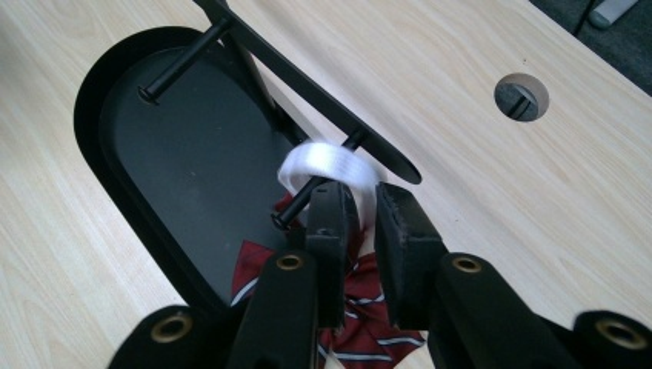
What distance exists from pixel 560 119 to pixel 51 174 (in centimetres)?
47.2

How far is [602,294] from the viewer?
0.871 feet

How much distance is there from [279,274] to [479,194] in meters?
0.264

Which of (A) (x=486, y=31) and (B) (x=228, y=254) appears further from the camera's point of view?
(A) (x=486, y=31)

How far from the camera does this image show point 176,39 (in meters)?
0.319

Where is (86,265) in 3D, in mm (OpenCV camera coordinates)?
(-208, 71, 289)

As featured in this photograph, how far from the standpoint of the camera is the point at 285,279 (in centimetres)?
6.4

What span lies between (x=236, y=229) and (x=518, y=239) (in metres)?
0.238

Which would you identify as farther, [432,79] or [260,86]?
[432,79]

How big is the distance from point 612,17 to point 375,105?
123.1 cm

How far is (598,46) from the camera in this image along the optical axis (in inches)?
43.04

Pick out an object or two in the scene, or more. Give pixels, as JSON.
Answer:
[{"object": "small pegs", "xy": [308, 188]}]

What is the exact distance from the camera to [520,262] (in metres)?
0.273

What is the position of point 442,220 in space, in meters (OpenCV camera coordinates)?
(0.099, 0.031, 0.284)

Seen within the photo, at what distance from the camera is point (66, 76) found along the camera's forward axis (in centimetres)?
33.5

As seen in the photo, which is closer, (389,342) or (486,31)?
(389,342)

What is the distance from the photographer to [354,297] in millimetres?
229

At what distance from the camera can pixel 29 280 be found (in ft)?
0.946
